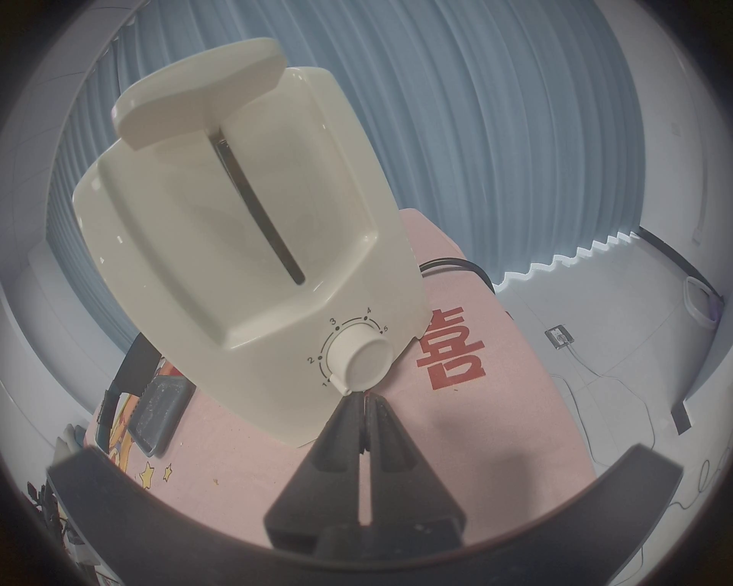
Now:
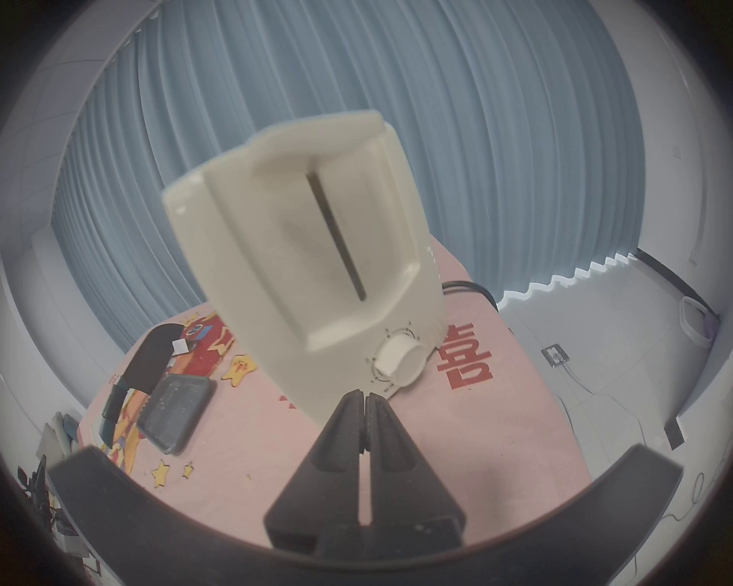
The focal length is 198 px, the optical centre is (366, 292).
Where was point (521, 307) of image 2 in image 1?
[522, 288]
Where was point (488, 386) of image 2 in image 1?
[479, 385]
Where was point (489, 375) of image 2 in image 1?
[481, 372]
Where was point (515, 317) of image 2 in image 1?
[516, 298]
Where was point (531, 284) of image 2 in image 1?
[533, 264]
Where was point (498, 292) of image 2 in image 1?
[498, 273]
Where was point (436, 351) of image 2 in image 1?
[417, 343]
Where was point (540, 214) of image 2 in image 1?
[538, 191]
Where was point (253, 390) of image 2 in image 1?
hidden
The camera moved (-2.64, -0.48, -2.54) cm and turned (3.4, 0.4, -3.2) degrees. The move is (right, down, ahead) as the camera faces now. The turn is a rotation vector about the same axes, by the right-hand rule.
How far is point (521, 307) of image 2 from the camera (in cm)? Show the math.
Same point in image 1: (522, 288)
Lens distortion: too large to triangulate
Depth ≈ 104.7 cm
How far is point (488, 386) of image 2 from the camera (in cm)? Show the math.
Same point in image 1: (479, 385)
Lens distortion: too large to triangulate
Depth ≈ 11.7 cm
